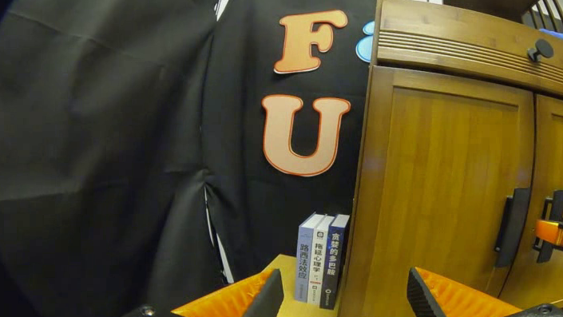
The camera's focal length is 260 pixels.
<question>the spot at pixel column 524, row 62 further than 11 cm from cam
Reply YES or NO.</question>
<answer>YES.</answer>
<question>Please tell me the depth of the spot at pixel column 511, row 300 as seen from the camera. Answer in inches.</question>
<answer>10</answer>
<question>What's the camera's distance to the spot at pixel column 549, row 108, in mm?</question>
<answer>229</answer>
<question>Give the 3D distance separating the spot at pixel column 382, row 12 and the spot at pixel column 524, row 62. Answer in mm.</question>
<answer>262</answer>
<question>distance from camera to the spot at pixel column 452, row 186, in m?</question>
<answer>0.30</answer>
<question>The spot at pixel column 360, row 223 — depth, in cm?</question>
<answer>34</answer>
